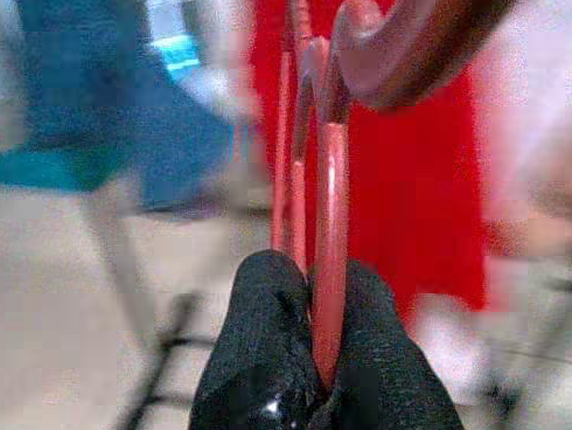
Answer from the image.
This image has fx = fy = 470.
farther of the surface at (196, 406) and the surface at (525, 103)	the surface at (525, 103)
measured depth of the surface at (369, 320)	7 cm
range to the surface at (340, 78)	7 cm
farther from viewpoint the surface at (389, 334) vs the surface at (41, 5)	the surface at (41, 5)
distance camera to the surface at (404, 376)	6 cm
